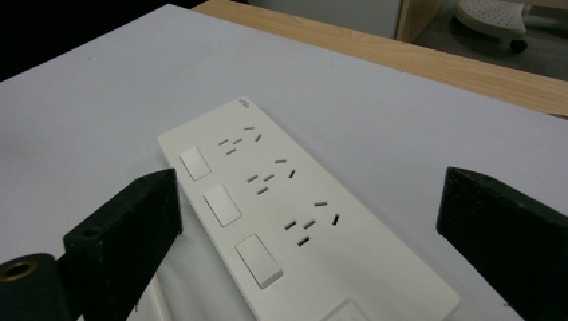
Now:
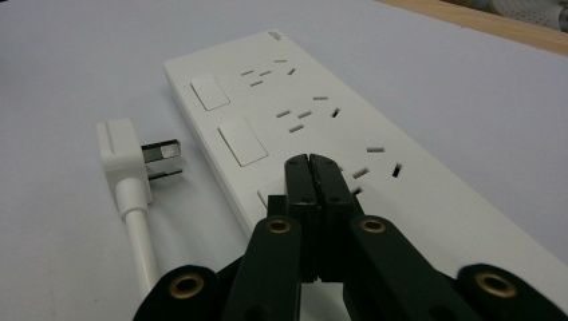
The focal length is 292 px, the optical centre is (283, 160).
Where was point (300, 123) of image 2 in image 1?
[265, 186]
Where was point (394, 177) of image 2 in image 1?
[333, 225]
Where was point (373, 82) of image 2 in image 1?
[327, 132]
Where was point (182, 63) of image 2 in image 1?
[172, 137]
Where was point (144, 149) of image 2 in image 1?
hidden
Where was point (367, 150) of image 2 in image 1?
[315, 204]
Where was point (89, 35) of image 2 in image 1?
[89, 106]
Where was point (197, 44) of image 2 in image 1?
[182, 108]
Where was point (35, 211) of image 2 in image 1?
hidden
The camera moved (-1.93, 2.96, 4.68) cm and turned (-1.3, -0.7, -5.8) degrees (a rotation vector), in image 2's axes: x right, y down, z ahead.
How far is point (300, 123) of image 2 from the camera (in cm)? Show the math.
Match in image 1: (265, 186)
Lens distortion: small
With the camera's turn undone = (265, 186) rotated by (1.3, 0.7, 5.8) degrees = (266, 178)
Shift in y = 178 - 123 = 55 px
Pixels from centre = 178 - 160 = 18 px
Depth = (focal length × move down - pixels from centre × move ahead) / shift = (292 × 2.96 - 18 × 4.68) / 55 = (864.32 - 84.24) / 55 = 780.08 / 55 = 14.2 cm
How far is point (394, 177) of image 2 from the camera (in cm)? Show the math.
Match in image 1: (333, 225)
Lens distortion: small
With the camera's turn undone = (333, 225) rotated by (1.3, 0.7, 5.8) degrees = (330, 223)
Shift in x = 330 - 394 = -64 px
Pixels from centre = 330 - 283 = 47 px
Depth = (focal length × move right - pixels from centre × move ahead) / shift = (292 × (-1.93) - 47 × 4.68) / (-64) = (-563.56 - 219.96) / (-64) = -783.52 / (-64) = 12.2 cm
